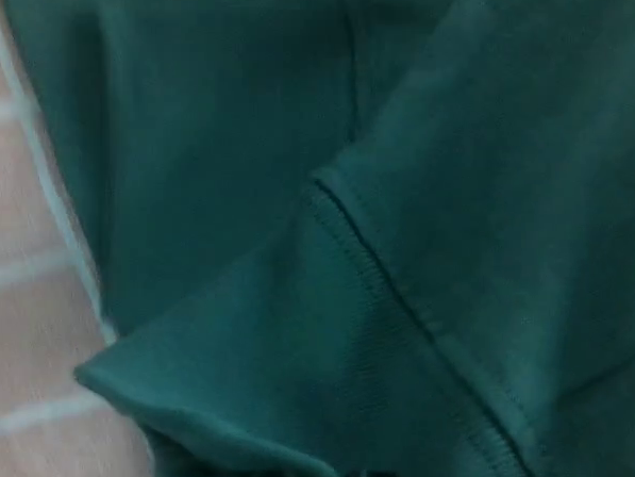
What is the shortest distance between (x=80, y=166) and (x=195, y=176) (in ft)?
0.086

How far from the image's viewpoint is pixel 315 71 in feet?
0.714

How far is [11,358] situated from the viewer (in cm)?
22.4

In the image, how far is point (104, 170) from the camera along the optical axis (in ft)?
0.716

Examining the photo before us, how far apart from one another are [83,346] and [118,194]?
0.123ft

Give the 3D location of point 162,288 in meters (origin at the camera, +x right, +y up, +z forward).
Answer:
(-0.036, -0.011, 0.219)

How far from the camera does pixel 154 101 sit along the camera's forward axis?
0.213m

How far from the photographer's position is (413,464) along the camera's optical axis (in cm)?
20.4

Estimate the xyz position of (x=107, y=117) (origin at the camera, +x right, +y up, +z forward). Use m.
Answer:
(-0.047, 0.027, 0.216)

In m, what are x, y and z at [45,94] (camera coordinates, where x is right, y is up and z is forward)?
(-0.061, 0.032, 0.216)

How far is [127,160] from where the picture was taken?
0.216m

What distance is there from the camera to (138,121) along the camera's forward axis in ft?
0.703

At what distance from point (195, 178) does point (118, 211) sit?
19mm

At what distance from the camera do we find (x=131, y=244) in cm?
21.7

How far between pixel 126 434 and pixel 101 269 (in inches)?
1.61

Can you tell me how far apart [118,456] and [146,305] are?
0.040m

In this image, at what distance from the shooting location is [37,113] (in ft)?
0.716
